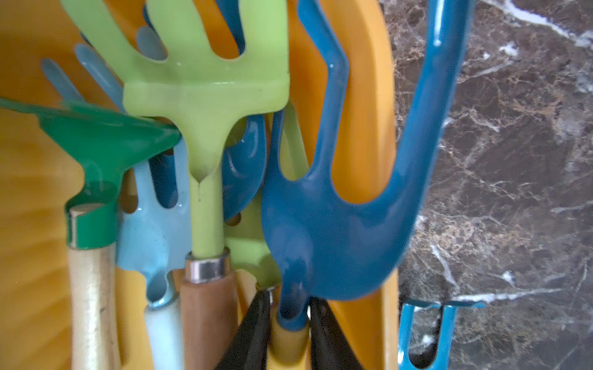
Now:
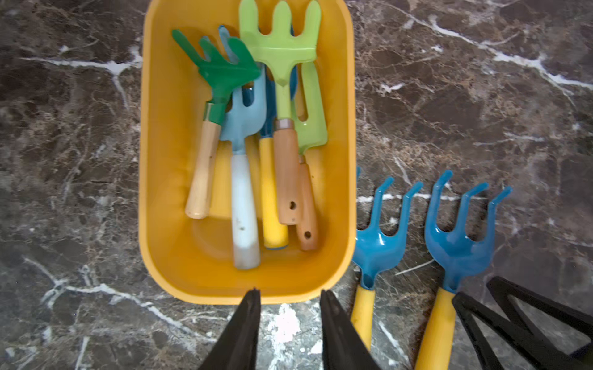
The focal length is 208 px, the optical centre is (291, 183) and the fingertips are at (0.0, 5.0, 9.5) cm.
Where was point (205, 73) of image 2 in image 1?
[58, 133]
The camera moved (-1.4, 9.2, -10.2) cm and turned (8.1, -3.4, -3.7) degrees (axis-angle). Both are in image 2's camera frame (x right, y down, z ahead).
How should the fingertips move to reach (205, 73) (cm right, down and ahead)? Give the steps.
Same point in image 1: (58, 133)
Lens distortion: small
Without the rotation = (58, 133) rotated by (-8.1, 3.4, 3.7) degrees = (92, 152)
Disparity in x = 92 − 205 = -113 px
Pixels from centre = 92 − 291 = -199 px
Depth = (focal length × move right − pixels from centre × move ahead) ÷ disparity = (208 × (-1.4) − (-199) × (-10.2)) ÷ (-113) = (-291.2 − 2029.8) ÷ (-113) = -2321 ÷ (-113) = 20.5 cm
Right of the camera ≈ -8.5 cm
Down from the camera ≈ -10.2 cm
Offset = (right, down, depth) − fingertips = (-8.5, -10.2, 20.5) − (0.0, 5.0, 9.5) = (-8.5, -15.2, 11.0) cm
Is that point where the fingertips would close? no
